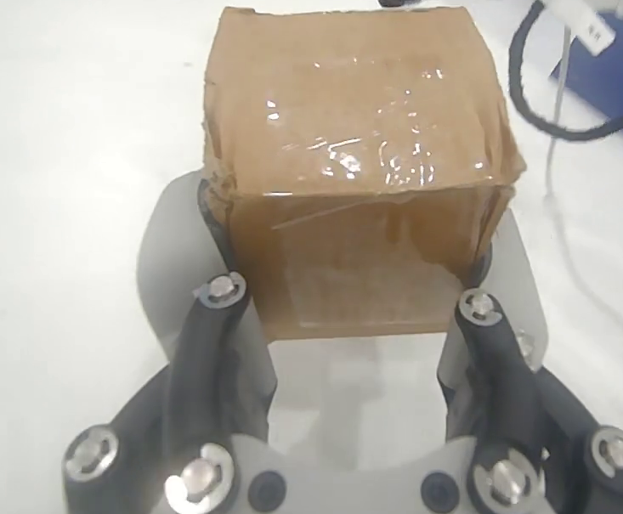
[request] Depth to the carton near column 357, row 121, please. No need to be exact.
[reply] I'd estimate 10 cm.
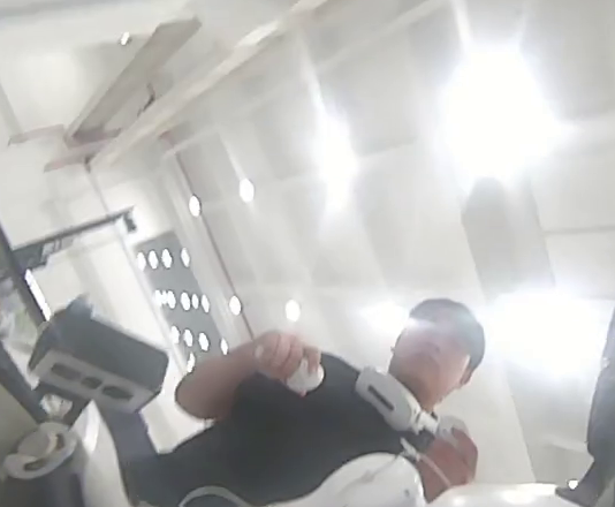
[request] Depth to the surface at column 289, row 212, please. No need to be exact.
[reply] I'd estimate 784 cm.
